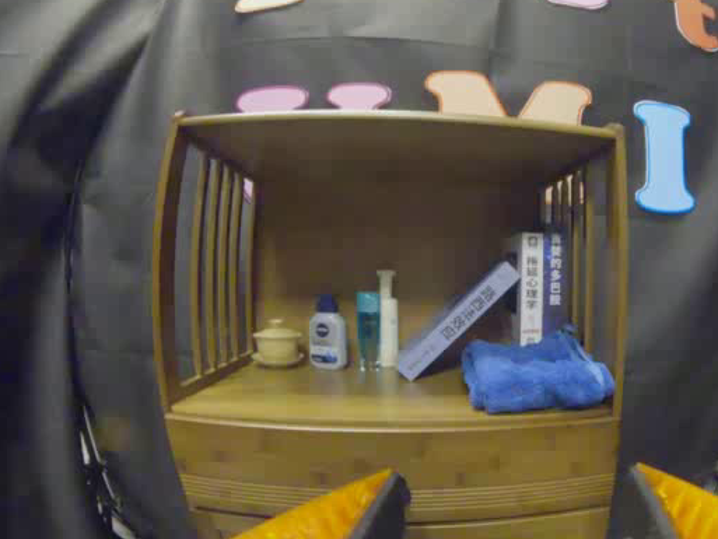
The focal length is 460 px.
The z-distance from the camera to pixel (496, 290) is 0.661 m.
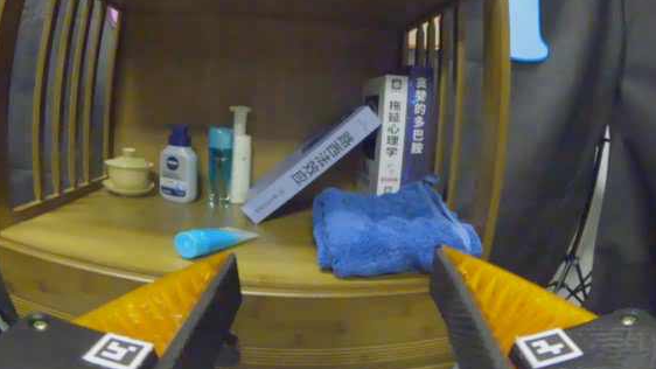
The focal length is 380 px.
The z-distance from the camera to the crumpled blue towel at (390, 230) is 0.388 m.
